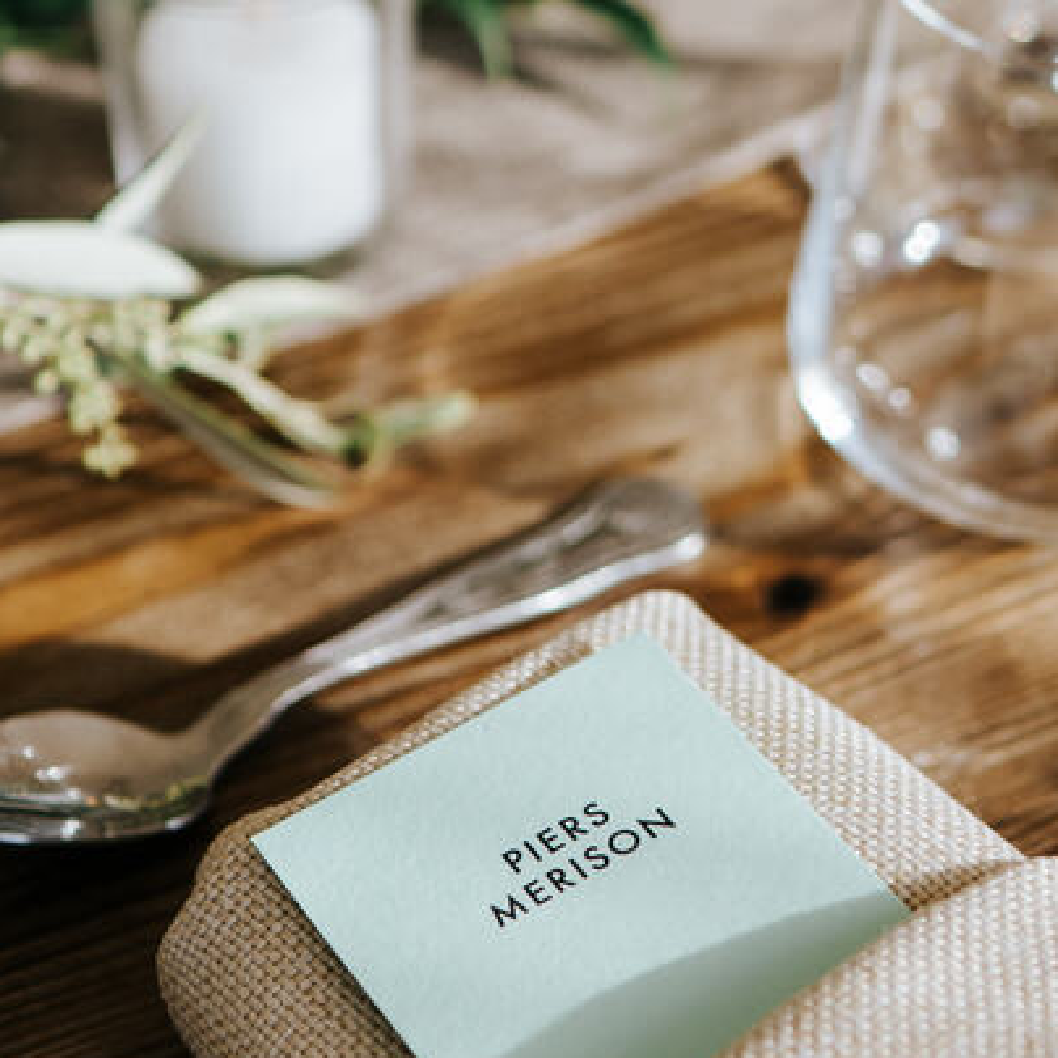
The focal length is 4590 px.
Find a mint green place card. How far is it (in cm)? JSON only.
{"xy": [582, 902], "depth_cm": 55.9}
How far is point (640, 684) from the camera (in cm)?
58.6
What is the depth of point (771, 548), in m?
0.661
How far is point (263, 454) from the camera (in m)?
0.666
